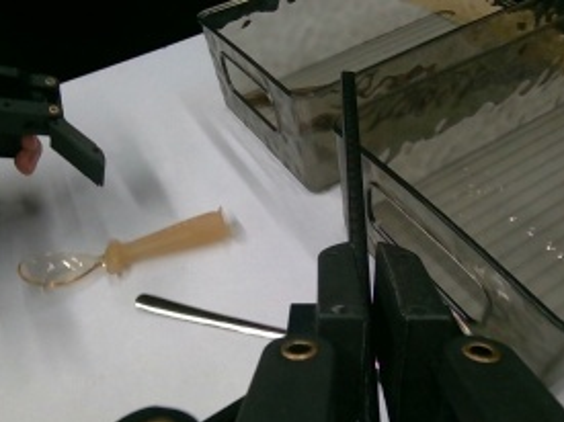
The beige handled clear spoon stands 1.6 cm high.
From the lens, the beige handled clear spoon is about 28.7 cm away.
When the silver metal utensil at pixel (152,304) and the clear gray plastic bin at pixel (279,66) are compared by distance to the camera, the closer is the silver metal utensil.
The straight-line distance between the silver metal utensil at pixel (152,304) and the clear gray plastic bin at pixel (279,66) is 24.6 cm.
